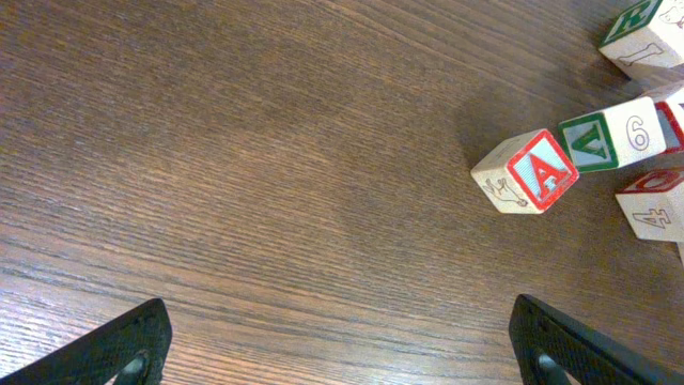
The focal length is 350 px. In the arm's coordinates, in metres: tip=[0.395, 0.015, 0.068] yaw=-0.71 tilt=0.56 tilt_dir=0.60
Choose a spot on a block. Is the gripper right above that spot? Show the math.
Block: at (526, 172)
Going straight down, the gripper lands at: (315, 273)
Offset right in the picture ~ 0.095 m
Offset up in the picture ~ 0.050 m
Picture right, in the arm's axes = (cos(yaw), sin(yaw)) = (cos(-0.71), sin(-0.71)) = (0.758, -0.652)
Picture up, in the arm's axes = (-sin(yaw), cos(yaw)) = (0.652, 0.758)
Move = offset right * picture right + offset up * picture up = 0.095 * (0.758, -0.652) + 0.050 * (0.652, 0.758) = (0.105, -0.024) m
Target = tip + move = (0.395, 0.015) + (0.105, -0.024) = (0.500, -0.009) m
Length of the move = sqrt(0.105**2 + (-0.024)**2) = 0.108 m
Lined up (within 0.02 m)? 0.108 >= 0.02, so no
